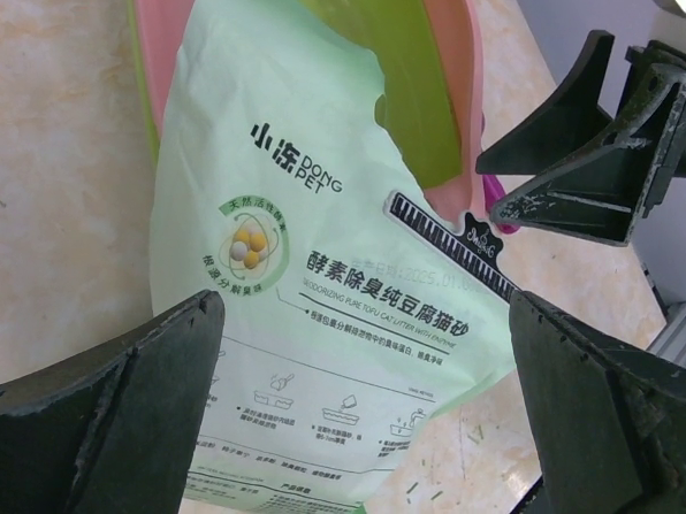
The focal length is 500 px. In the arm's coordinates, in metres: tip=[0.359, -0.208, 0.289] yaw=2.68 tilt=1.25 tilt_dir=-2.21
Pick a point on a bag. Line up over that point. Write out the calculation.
Bag: pixel (297, 227)
Where the gripper would land: (251, 345)
Error right in the picture ≈ 0.017 m
Error up in the picture ≈ 0.061 m
Picture right, in the arm's axes = (cos(yaw), sin(yaw)) = (cos(2.68), sin(2.68)) = (-0.895, 0.445)
Picture up, in the arm's axes = (-sin(yaw), cos(yaw)) = (-0.445, -0.895)
Move = error right × picture right + error up × picture up = 0.017 × (-0.895, 0.445) + 0.061 × (-0.445, -0.895) = (-0.042, -0.047) m
Goal = tip + move = (0.359, -0.208) + (-0.042, -0.047) = (0.317, -0.255) m
Length of the move = √((-0.042)² + (-0.047)²) = 0.063 m
Lined up to begin with (within 0.02 m)? 0.063 ≥ 0.02, so no
